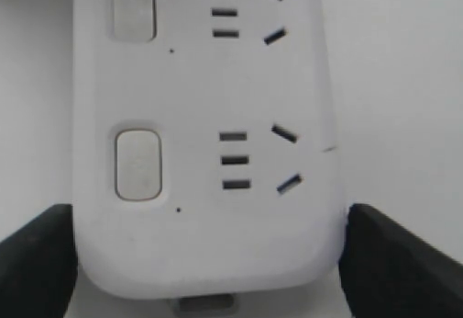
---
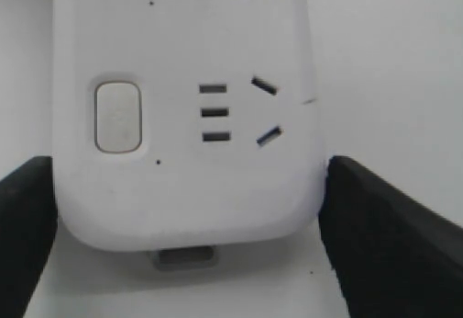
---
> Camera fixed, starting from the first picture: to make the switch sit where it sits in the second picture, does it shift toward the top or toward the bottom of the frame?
toward the top
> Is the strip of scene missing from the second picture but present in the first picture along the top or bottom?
top
